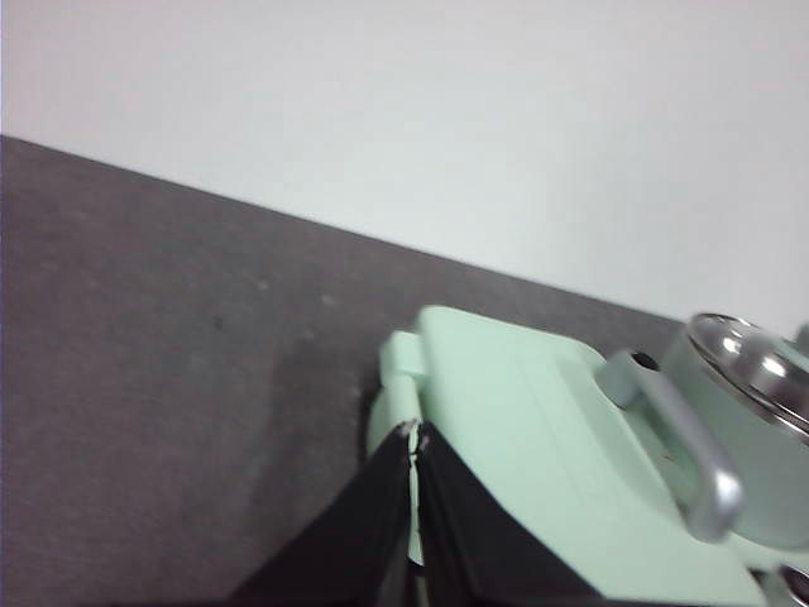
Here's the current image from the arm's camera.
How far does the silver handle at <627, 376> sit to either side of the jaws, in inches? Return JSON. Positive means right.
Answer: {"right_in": 5.7}
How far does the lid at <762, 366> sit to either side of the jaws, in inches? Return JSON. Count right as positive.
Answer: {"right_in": 10.2}
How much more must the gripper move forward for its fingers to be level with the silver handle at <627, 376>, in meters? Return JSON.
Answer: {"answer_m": 0.245}
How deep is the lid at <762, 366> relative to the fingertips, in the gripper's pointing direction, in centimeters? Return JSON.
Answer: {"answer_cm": 28.2}
